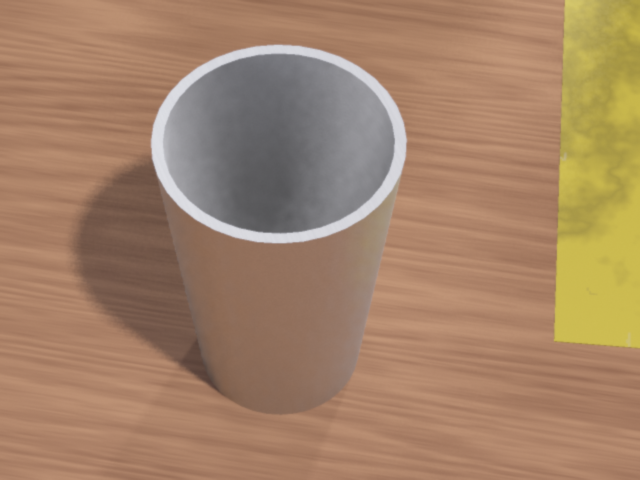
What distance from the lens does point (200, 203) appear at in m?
0.618

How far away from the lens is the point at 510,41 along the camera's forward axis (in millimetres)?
728

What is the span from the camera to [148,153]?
27.46 inches

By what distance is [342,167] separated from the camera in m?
0.616

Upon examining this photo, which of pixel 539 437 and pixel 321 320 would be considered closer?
pixel 321 320

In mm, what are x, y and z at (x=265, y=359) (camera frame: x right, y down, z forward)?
(-15, 33, 610)

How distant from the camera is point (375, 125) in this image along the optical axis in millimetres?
592

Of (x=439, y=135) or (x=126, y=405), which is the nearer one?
(x=126, y=405)

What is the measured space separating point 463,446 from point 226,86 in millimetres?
128

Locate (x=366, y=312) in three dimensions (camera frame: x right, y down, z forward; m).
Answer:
(0.013, 0.021, 0.620)

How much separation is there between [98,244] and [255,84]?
101mm

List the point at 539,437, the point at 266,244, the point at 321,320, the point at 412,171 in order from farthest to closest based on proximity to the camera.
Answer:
the point at 412,171 > the point at 539,437 > the point at 321,320 > the point at 266,244

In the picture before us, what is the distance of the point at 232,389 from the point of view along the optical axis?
635 mm

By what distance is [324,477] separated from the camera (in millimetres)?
627

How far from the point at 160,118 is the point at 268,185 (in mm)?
61

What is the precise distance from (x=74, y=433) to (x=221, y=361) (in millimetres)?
50

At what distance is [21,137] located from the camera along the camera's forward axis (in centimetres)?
70.1
